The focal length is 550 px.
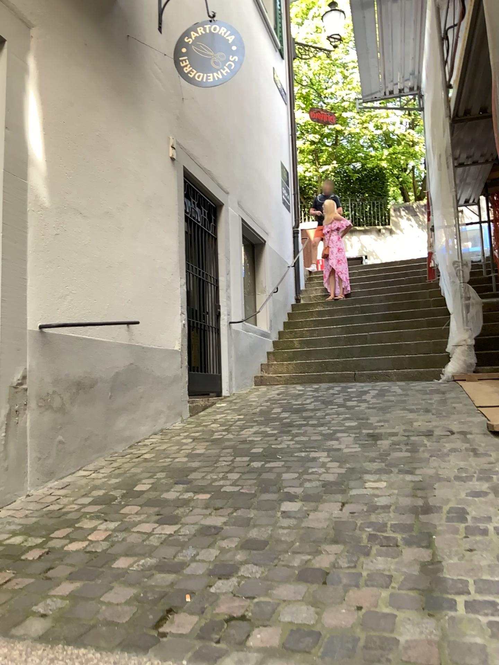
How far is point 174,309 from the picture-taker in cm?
467

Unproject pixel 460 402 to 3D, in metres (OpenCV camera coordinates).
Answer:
(1.64, 0.57, 4.35)

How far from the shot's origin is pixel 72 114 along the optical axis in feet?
11.4

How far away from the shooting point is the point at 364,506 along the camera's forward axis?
2258 mm

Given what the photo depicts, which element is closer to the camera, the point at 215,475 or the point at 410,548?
the point at 410,548

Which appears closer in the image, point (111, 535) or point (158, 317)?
point (111, 535)

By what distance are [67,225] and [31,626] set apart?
2374 millimetres

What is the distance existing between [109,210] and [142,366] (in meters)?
1.14

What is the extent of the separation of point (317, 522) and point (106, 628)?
3.00ft

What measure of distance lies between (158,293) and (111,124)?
128cm

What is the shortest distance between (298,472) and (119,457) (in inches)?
49.3

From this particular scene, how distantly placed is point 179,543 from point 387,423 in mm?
2115

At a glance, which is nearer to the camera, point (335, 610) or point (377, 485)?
point (335, 610)

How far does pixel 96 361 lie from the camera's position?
3.55 metres

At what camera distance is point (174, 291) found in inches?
184

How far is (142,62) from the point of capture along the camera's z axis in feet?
14.5

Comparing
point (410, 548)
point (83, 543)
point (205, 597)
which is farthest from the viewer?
point (83, 543)

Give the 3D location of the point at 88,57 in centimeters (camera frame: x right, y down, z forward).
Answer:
(-108, -182, 369)

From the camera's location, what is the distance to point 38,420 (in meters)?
2.98

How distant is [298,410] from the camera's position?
15.2 ft

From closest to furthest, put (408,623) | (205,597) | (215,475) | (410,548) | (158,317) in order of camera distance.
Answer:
1. (408,623)
2. (205,597)
3. (410,548)
4. (215,475)
5. (158,317)

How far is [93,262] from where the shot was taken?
360cm

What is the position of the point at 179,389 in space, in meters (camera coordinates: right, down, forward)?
(-0.61, 0.50, 4.72)
